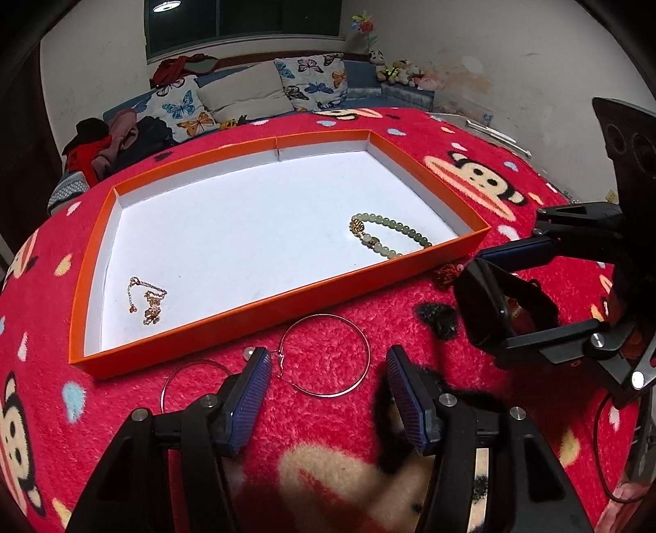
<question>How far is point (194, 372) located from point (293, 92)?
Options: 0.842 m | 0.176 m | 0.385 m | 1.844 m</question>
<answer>1.844 m</answer>
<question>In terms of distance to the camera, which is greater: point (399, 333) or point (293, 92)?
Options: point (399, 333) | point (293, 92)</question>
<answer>point (293, 92)</answer>
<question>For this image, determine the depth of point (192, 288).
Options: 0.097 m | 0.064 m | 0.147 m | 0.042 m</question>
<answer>0.147 m</answer>
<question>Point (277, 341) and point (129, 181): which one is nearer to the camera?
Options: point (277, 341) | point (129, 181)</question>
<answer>point (277, 341)</answer>
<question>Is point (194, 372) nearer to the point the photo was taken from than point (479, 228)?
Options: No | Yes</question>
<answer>Yes</answer>
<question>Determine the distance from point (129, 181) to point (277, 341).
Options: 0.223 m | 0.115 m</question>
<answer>0.223 m</answer>
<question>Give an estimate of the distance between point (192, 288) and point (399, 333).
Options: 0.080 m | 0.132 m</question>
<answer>0.132 m</answer>
